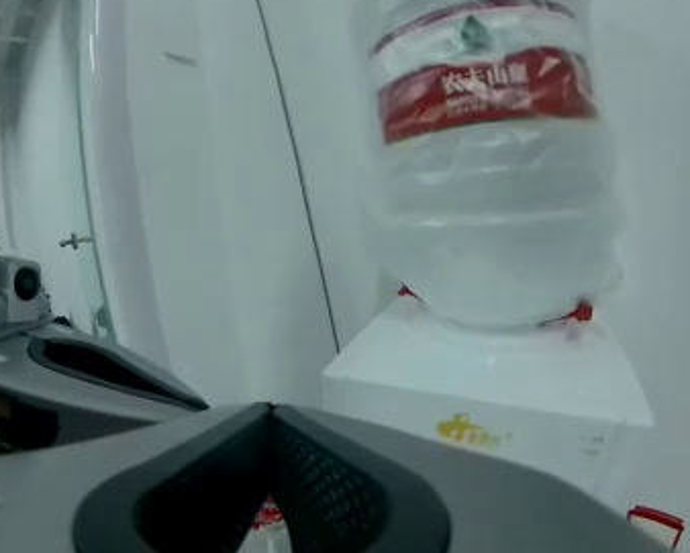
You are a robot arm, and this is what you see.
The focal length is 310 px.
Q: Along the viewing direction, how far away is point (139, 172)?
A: 51.4 cm
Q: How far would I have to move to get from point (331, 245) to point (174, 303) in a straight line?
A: 36.5 cm
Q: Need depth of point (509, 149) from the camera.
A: 21.6 cm
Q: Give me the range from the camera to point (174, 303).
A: 60.2 cm
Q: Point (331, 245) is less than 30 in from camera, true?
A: yes
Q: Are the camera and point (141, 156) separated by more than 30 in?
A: no
